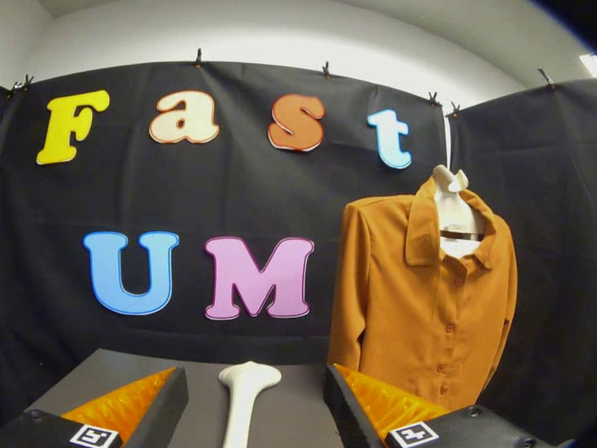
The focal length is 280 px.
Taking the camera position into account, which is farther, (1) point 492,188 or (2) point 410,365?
(1) point 492,188

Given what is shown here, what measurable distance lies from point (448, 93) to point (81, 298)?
1.997 m

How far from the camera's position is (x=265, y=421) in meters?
0.341

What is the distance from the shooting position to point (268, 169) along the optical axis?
933 millimetres

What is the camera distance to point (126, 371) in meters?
0.427

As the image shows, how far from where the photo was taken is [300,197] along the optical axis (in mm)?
965

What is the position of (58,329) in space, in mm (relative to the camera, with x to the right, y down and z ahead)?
(-835, 413, 663)

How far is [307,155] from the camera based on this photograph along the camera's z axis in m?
0.978

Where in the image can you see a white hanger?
(453, 194)

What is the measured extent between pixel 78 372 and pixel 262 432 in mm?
405

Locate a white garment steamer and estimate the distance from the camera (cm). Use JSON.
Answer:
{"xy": [242, 406], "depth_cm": 34.0}

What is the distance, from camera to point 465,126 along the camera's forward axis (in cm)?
111.7

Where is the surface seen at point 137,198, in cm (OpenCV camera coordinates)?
(-50.1, -10.5, 79.0)

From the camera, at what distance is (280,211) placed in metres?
0.942

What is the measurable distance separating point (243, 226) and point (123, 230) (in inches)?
15.48

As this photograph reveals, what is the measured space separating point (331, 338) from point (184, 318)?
577 mm

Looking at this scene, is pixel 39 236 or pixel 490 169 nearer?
pixel 39 236

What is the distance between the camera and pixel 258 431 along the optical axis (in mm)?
313

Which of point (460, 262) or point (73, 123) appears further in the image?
point (73, 123)

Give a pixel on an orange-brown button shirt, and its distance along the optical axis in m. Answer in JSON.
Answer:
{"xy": [421, 307], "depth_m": 0.423}

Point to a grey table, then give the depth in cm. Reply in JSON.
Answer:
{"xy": [287, 424], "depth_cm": 33.9}
